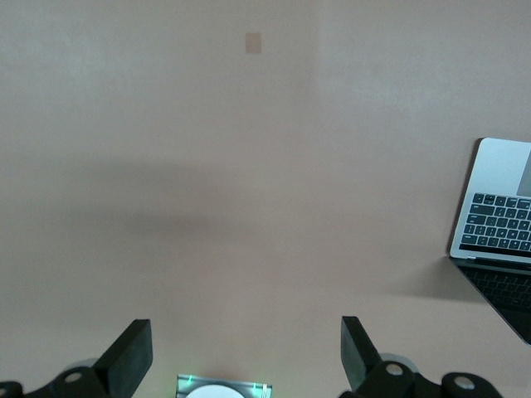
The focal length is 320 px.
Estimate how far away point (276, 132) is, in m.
0.524
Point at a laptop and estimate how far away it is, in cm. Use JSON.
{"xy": [491, 240], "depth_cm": 55.5}
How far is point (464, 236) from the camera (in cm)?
55.4
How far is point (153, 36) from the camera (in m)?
0.494
